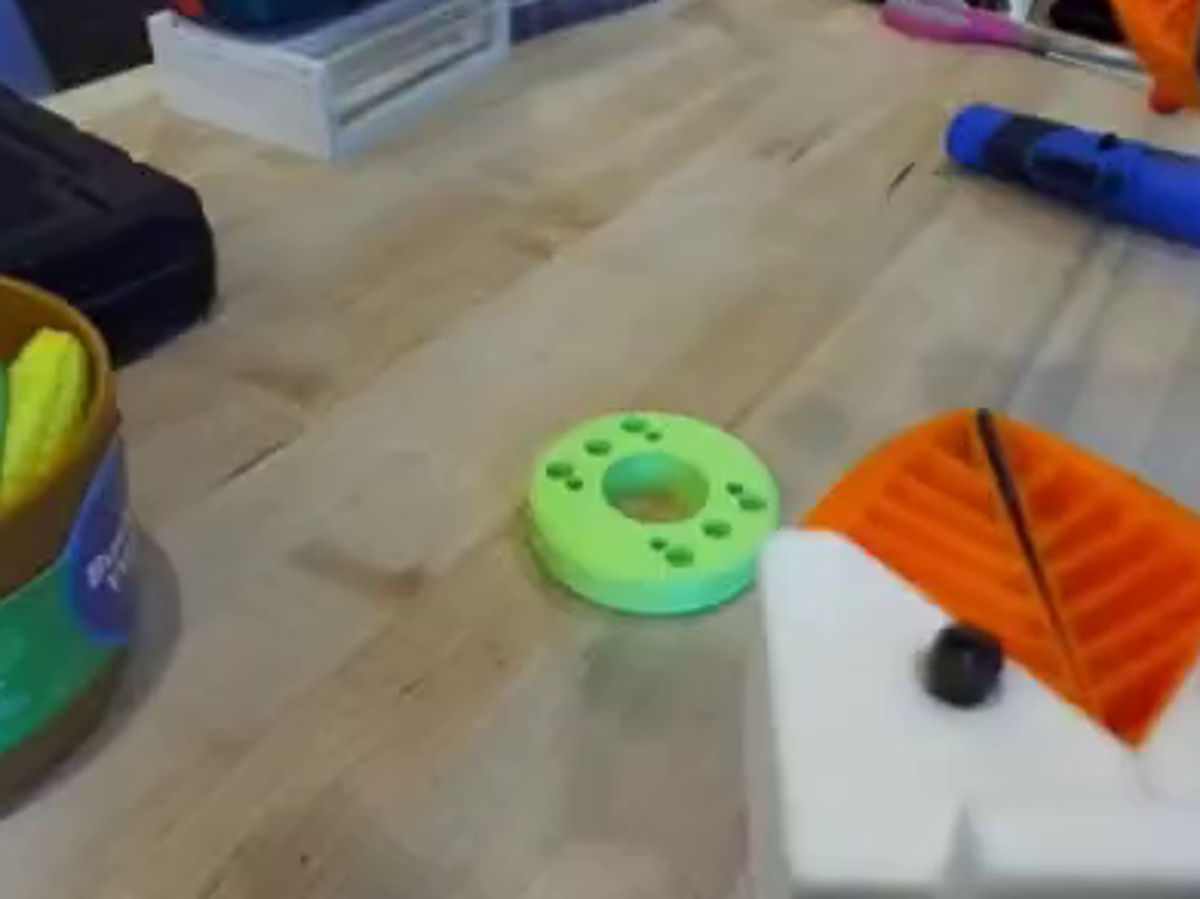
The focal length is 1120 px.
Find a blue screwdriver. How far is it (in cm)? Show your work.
Pixel: (1134, 176)
Opposite edges: (1126, 225), (1151, 145)
Size in the image = sqrt((1151 - 1126)^2 + (225 - 145)^2) = 84 px
Physical size: about 4.4 cm
Distance = focal length * physical size / size in the image = 1120 * 4.4 / 84 = 58.7 cm
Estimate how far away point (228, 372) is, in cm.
44.8
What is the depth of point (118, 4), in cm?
275.1
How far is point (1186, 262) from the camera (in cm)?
61.1
